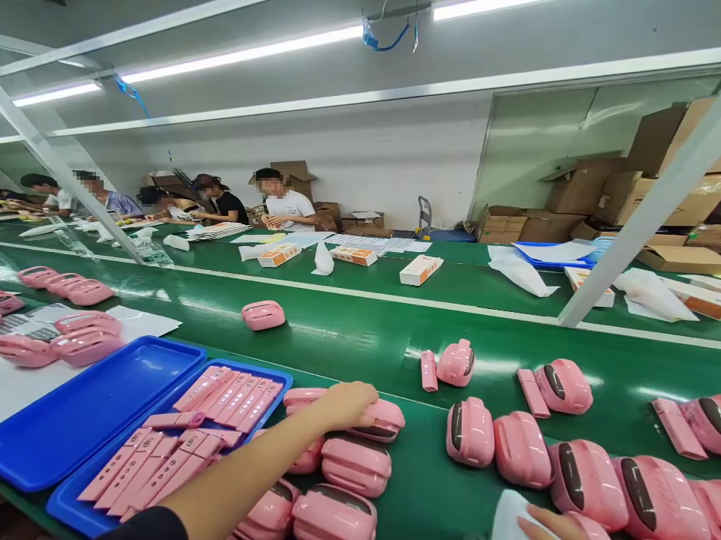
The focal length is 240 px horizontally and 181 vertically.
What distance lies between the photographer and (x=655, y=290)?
821 millimetres

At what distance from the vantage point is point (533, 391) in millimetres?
502

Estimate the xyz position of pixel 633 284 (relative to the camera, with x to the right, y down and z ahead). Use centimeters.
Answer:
(107.5, 7.5, 85.3)

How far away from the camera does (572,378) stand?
456 millimetres

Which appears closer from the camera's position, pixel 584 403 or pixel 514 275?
pixel 584 403

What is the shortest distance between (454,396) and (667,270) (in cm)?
138.0

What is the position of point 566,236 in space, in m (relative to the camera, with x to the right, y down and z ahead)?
(2.343, -0.500, 2.521)

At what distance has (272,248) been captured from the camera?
128.7 centimetres

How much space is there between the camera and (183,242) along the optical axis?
1601 mm

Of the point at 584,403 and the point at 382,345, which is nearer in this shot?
the point at 584,403

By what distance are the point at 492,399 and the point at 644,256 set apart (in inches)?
50.88

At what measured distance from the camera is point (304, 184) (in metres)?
3.230

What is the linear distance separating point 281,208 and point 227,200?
1.975 feet

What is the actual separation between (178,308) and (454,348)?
1017 millimetres

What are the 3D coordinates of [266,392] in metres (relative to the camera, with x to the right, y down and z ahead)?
(-0.214, 0.374, 0.553)

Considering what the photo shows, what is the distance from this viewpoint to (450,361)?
0.507 m

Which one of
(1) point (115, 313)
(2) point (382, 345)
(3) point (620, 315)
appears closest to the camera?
(2) point (382, 345)

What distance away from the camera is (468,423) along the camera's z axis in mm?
387

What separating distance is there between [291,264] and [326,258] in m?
0.247

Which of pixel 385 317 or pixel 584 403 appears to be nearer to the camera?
pixel 584 403

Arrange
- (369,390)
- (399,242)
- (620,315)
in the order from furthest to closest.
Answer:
(399,242)
(620,315)
(369,390)

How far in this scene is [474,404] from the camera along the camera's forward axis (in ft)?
1.330

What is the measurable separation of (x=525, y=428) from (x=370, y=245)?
47.48 inches
